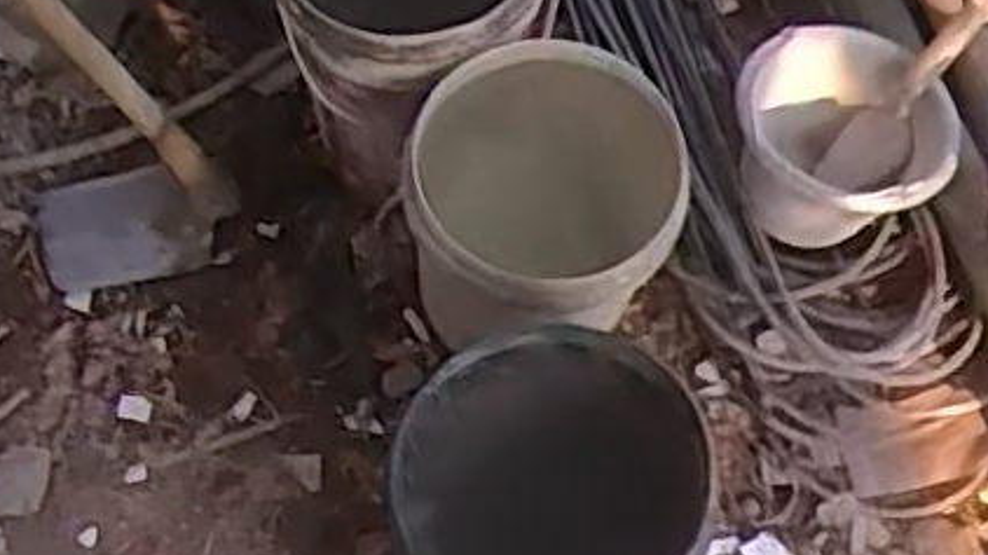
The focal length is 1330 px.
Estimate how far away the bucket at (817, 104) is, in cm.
159.7
